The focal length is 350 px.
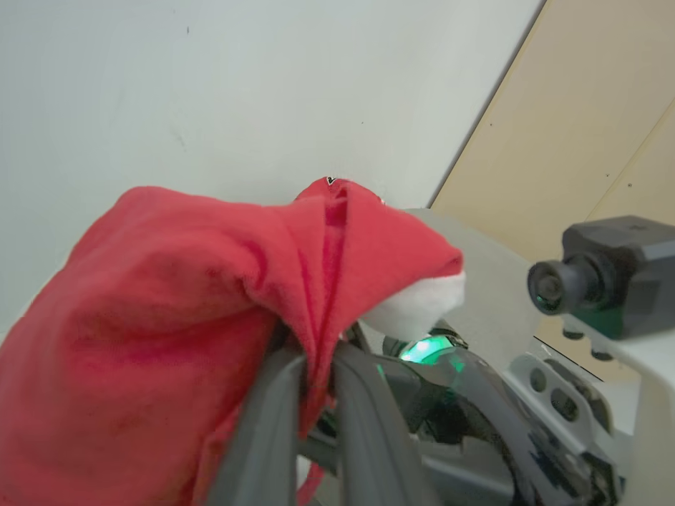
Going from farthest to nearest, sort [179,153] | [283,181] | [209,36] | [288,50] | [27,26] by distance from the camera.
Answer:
[283,181], [288,50], [179,153], [209,36], [27,26]

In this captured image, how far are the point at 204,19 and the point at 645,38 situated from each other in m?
1.227

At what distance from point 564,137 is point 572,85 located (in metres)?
0.158

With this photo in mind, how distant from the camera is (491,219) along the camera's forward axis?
1329mm

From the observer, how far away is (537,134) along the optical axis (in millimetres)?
1202

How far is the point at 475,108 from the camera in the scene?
1.496 metres

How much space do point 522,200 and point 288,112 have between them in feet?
3.021

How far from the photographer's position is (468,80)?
1.364 meters

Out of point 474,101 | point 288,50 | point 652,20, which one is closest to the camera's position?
point 288,50

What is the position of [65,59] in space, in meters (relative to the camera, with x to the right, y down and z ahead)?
(-0.345, -0.248, 0.413)

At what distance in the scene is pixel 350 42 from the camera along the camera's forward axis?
31.15 inches

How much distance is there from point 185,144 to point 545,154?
114.0 centimetres

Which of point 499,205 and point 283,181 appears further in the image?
point 499,205

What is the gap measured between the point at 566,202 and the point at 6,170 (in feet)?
4.733

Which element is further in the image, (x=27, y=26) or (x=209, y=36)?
(x=209, y=36)

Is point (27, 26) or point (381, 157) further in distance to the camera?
point (381, 157)

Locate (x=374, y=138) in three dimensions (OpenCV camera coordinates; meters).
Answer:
(0.107, -0.344, 1.078)

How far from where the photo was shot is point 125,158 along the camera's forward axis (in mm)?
534

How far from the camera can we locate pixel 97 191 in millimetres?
523

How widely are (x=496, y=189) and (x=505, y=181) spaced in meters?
0.040

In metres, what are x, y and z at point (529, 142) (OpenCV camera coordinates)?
(0.636, -0.369, 1.223)

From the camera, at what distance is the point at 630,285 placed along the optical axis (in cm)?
10.9

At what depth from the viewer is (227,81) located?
0.609 meters
